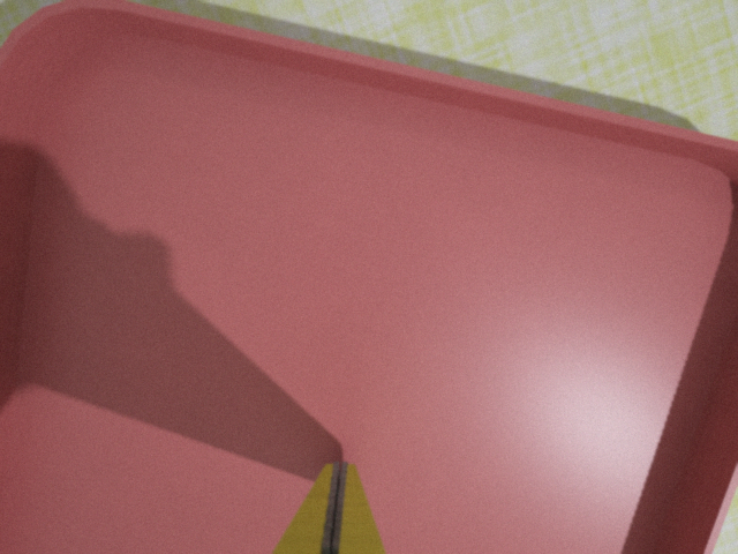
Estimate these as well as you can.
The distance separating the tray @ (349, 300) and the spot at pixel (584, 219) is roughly 78 mm.
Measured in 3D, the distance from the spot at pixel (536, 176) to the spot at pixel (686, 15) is 64 mm.
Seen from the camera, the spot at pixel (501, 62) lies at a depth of 129 mm.
